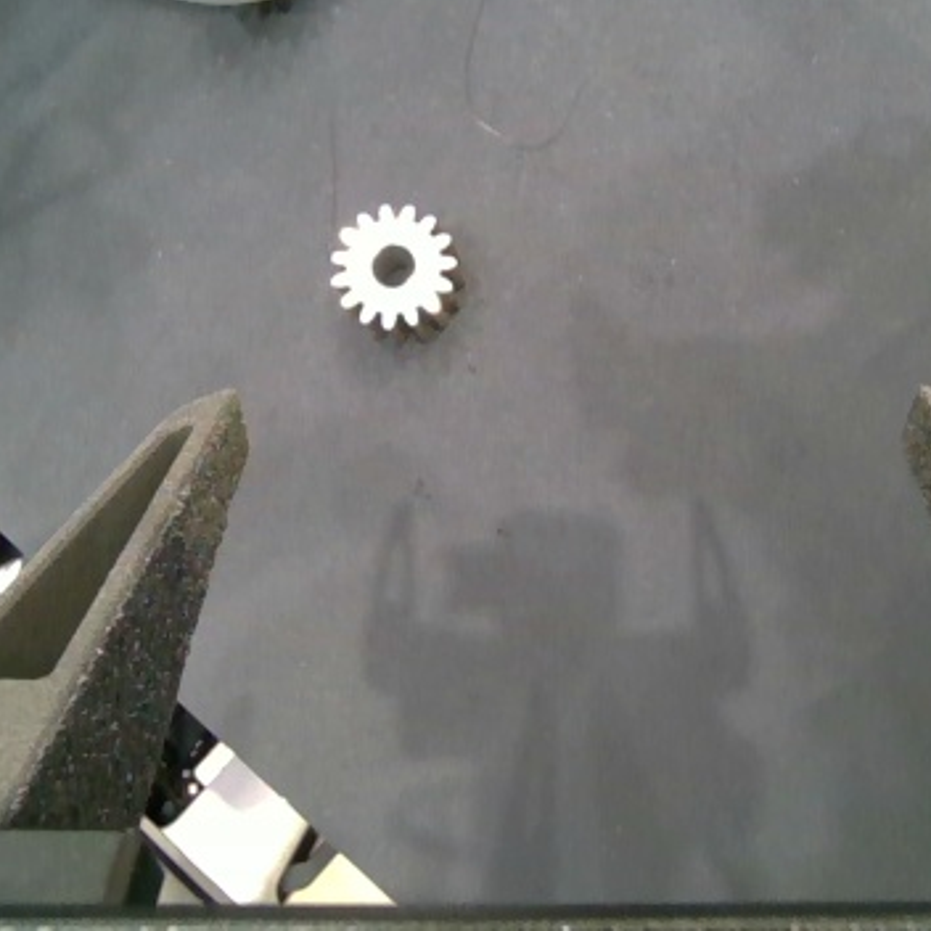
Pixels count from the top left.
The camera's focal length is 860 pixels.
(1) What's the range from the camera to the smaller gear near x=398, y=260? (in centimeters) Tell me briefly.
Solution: The estimated depth of the smaller gear near x=398, y=260 from the camera is 29.3 cm.
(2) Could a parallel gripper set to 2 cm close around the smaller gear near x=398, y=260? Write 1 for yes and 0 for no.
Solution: 0
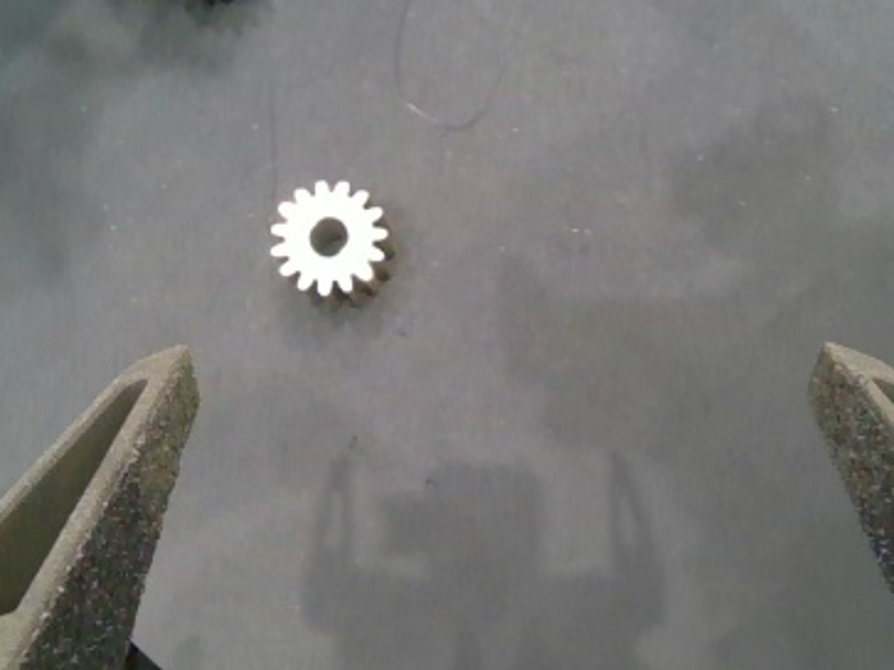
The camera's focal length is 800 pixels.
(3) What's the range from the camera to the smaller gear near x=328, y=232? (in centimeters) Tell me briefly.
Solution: The estimated depth of the smaller gear near x=328, y=232 from the camera is 29.3 cm.
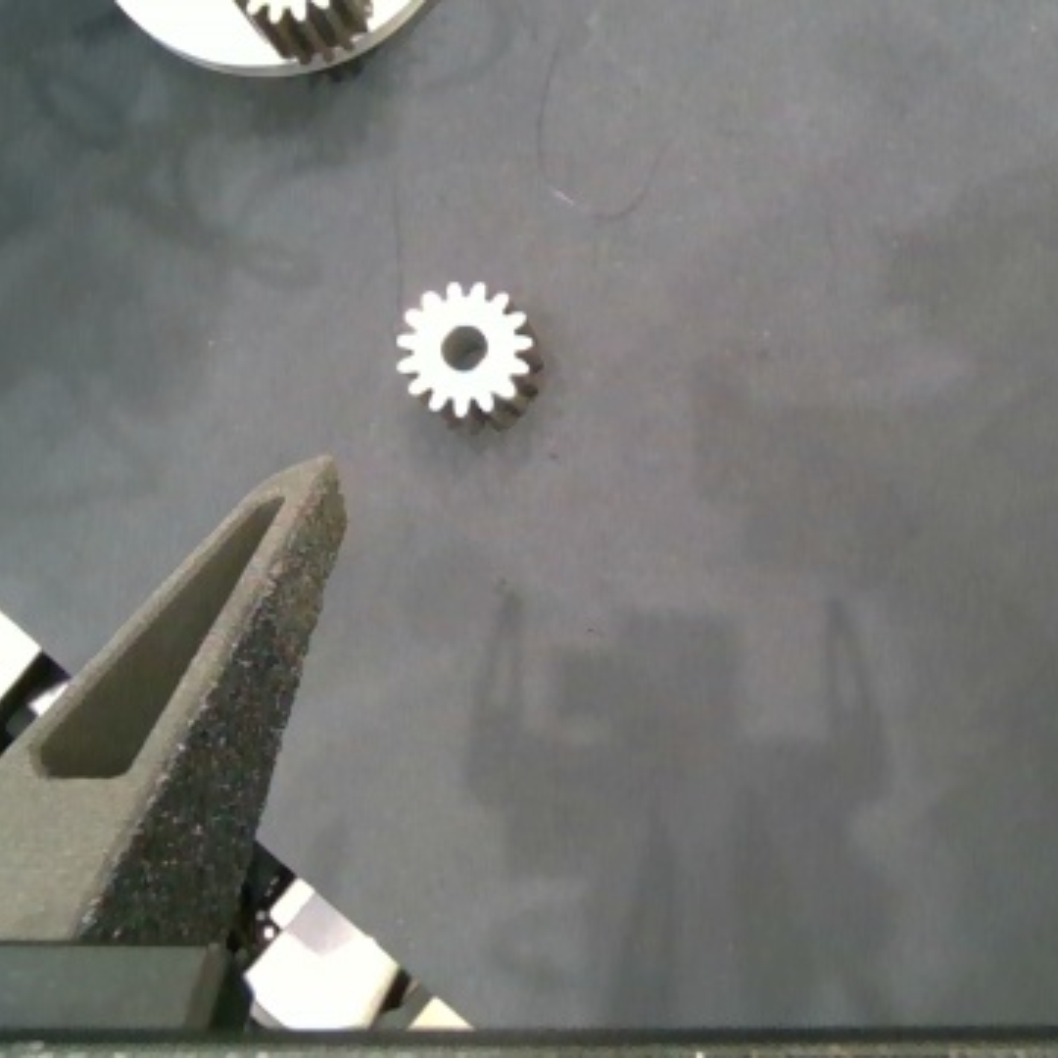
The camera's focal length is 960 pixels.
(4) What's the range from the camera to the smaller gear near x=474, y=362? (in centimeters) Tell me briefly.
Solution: The estimated depth of the smaller gear near x=474, y=362 from the camera is 30.6 cm.
